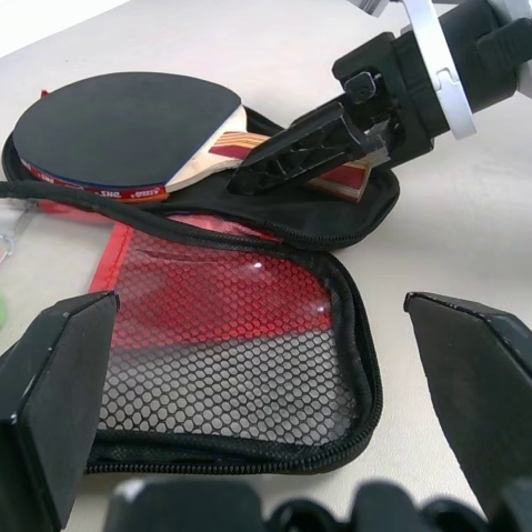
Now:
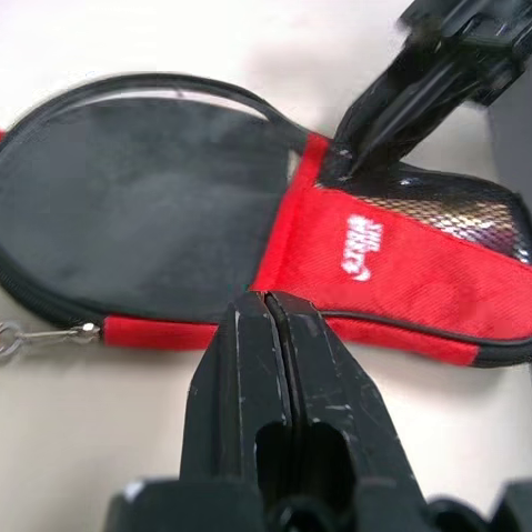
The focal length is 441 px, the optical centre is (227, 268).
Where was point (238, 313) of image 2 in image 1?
on the gripper
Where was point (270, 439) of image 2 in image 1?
on the gripper
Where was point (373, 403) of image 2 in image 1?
on the gripper
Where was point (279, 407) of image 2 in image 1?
on the gripper
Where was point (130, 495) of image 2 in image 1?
on the gripper
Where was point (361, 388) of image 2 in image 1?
on the gripper
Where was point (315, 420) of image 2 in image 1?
on the gripper
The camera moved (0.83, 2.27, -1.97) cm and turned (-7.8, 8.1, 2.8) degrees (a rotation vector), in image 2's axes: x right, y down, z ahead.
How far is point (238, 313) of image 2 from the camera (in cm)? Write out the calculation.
Same point in image 1: it moves with the camera, so can't triangulate
Estimated depth ≈ 7.9 cm
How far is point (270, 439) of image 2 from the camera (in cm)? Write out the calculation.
Same point in image 1: it moves with the camera, so can't triangulate
Estimated depth ≈ 6.1 cm
